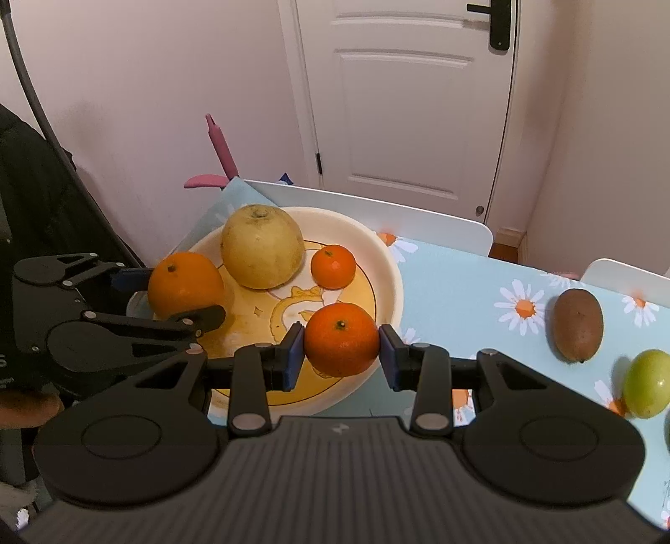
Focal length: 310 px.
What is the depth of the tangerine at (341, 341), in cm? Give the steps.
True size ~ 3.3 cm
Edge pixels: (341, 302), (341, 377)
Size in the image = 377 - 302 = 75 px
Depth = focal length * true size / size in the image = 310 * 3.3 / 75 = 13.6 cm
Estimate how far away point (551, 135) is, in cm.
84.1
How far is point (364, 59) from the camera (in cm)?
93.2
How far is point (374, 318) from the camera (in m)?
0.24
